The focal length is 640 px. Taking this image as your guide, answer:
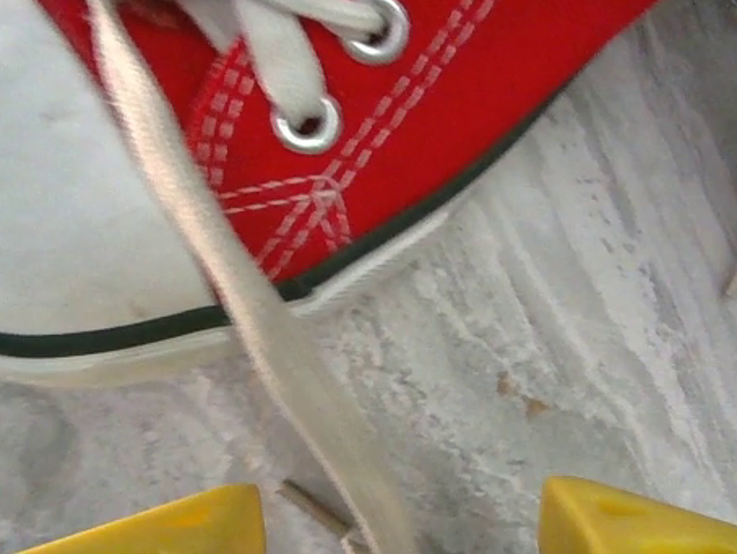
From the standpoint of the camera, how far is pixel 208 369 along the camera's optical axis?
0.137 m

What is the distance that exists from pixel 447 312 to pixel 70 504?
93 mm

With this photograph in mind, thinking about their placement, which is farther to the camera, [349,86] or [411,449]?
[411,449]

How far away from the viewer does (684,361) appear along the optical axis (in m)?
0.121

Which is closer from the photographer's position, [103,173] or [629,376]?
[103,173]

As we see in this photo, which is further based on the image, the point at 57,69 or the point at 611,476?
the point at 611,476

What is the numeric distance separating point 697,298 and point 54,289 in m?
0.113

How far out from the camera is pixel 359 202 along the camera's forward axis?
0.095 metres

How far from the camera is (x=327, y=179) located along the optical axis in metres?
0.093

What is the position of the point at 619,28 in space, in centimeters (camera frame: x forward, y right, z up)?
(9.2, 3.7, 3.7)

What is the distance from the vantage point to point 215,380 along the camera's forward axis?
0.136 metres

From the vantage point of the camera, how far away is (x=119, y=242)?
0.309 feet

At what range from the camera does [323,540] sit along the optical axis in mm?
132

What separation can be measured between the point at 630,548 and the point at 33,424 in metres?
0.127

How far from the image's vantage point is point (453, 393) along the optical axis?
0.128 metres

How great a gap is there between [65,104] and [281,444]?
0.252 ft

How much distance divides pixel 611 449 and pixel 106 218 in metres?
0.100

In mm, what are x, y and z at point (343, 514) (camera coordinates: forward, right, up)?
(132, -5, -49)

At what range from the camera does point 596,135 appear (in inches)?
4.86

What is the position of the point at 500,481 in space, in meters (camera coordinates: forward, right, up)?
(0.126, 0.027, -0.041)

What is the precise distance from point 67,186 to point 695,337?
0.373 ft
